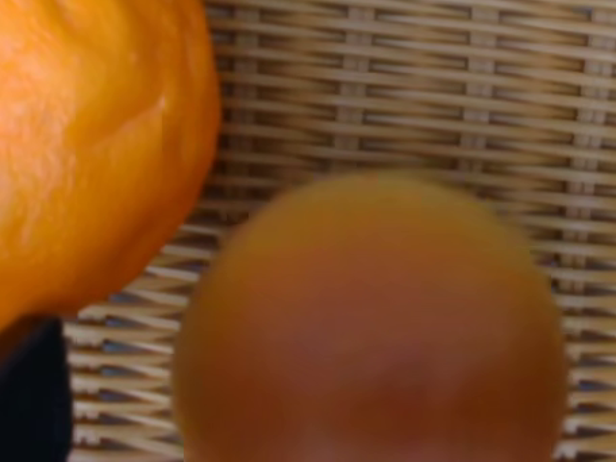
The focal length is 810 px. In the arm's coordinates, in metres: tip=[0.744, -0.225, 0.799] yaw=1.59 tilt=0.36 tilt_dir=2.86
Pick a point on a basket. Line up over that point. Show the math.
Basket: at (507, 3)
Where the gripper would land: (320, 261)
Gap right in the picture ≈ 0.043 m
Gap up in the picture ≈ 0.059 m
Picture right, in the arm's axes = (cos(yaw), sin(yaw)) = (cos(1.59), sin(1.59)) = (-0.019, 1.000)
Picture up, in the arm's axes = (-sin(yaw), cos(yaw)) = (-1.000, -0.019)
Move = gap right × picture right + gap up × picture up = 0.043 × (-0.019, 1.000) + 0.059 × (-1.000, -0.019) = (-0.060, 0.042) m
New position = tip + move = (0.744, -0.225) + (-0.060, 0.042) = (0.684, -0.183) m
Distance to move = √((-0.060)² + 0.042²) = 0.073 m
Already lined up (within 0.02 m)? 0.073 ≥ 0.02, so no
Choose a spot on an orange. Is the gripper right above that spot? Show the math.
Orange: at (60, 83)
Where the gripper would land: (320, 261)
Gap right in the picture ≈ -0.044 m
Gap up in the picture ≈ 0.040 m
Picture right, in the arm's axes = (cos(yaw), sin(yaw)) = (cos(1.59), sin(1.59)) = (-0.019, 1.000)
Picture up, in the arm's axes = (-sin(yaw), cos(yaw)) = (-1.000, -0.019)
Move = gap right × picture right + gap up × picture up = -0.044 × (-0.019, 1.000) + 0.040 × (-1.000, -0.019) = (-0.039, -0.045) m
New position = tip + move = (0.744, -0.225) + (-0.039, -0.045) = (0.705, -0.270) m
Distance to move = √((-0.039)² + (-0.045)²) = 0.060 m
Lined up (within 0.02 m)? 0.060 ≥ 0.02, so no
